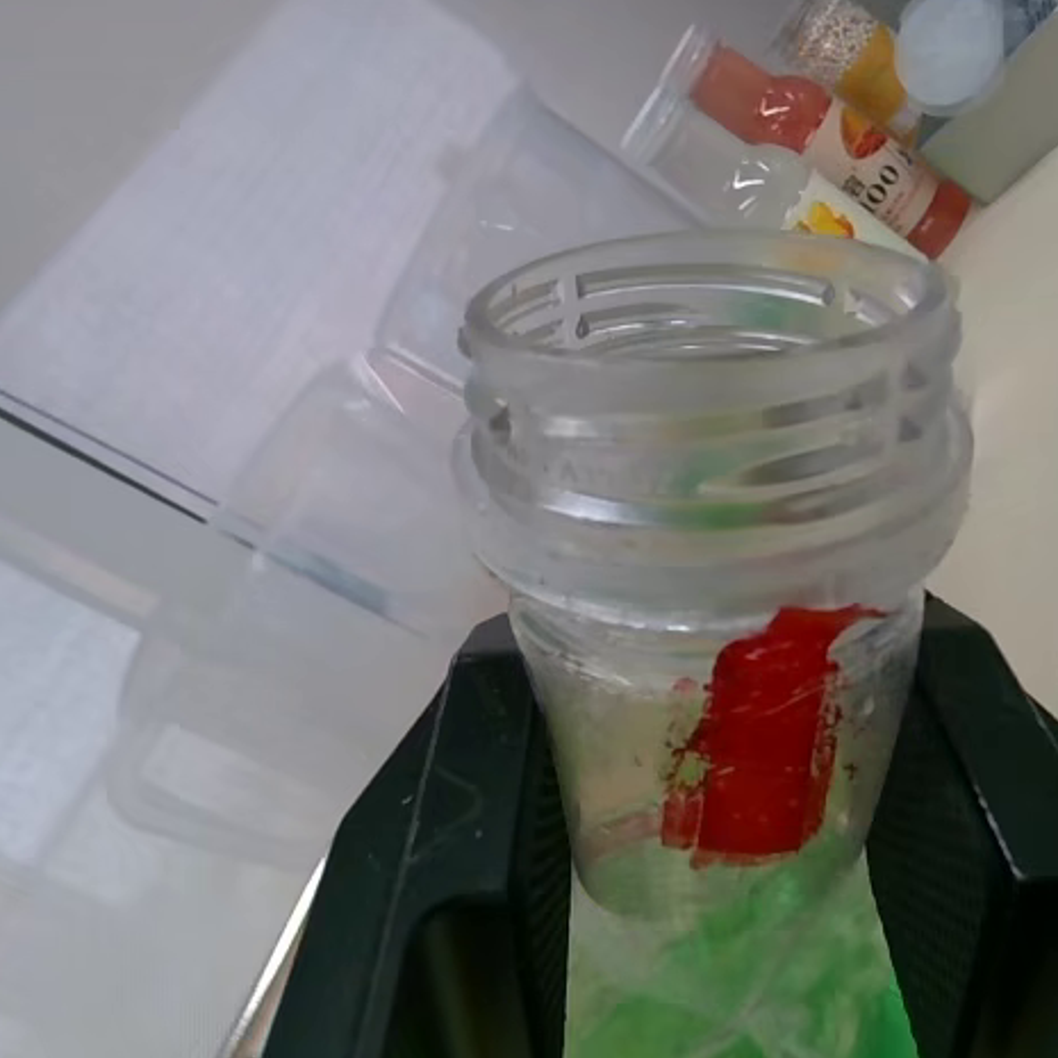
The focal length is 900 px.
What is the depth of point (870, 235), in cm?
46.6
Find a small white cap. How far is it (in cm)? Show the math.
Location: (952, 23)
Endpoints: (897, 50), (1002, 50)
Size in pixels = 1002 - 897 = 105 px
Real size: about 5.1 cm
Distance = focal length * real size / size in pixels = 900 * 5.1 / 105 = 43.7 cm
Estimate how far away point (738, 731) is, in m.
0.063
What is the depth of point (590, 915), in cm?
8.0
